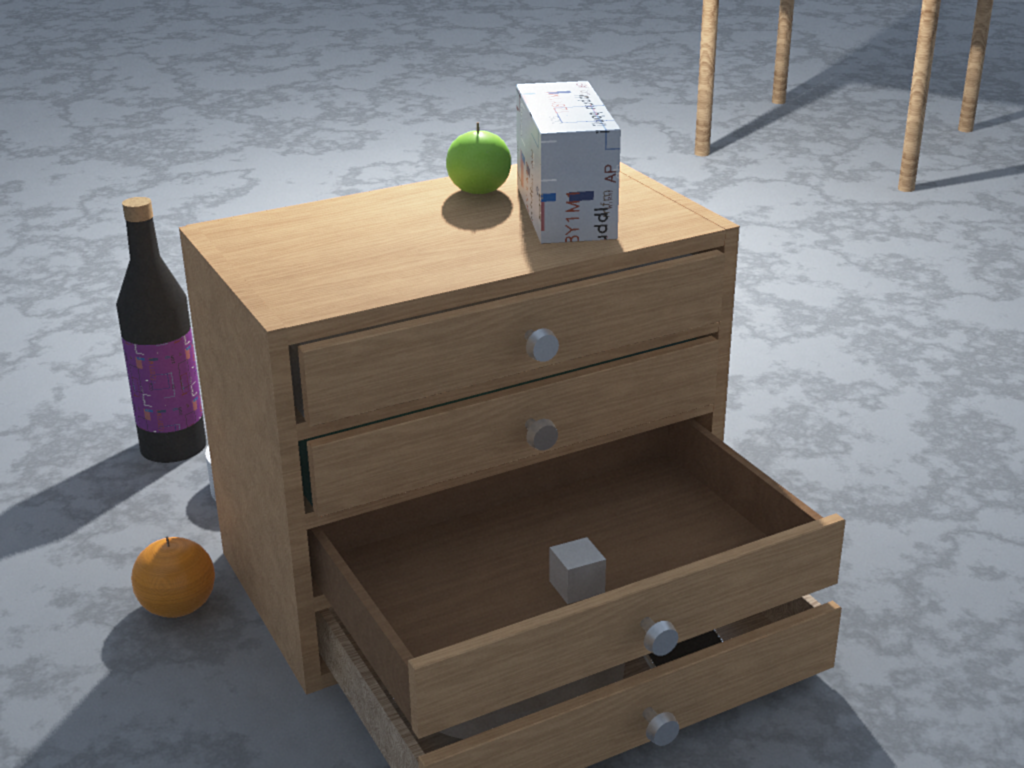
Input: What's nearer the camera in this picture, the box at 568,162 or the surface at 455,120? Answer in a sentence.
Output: Between the surface at 455,120 and the box at 568,162, the nearer to the camera turns out to be the box at 568,162.
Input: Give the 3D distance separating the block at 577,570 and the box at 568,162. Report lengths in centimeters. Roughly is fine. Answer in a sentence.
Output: The distance of the block at 577,570 from the box at 568,162 is about 34cm.
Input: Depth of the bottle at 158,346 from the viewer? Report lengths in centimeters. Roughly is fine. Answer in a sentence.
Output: The distance from the camera to the bottle at 158,346 is 146cm.
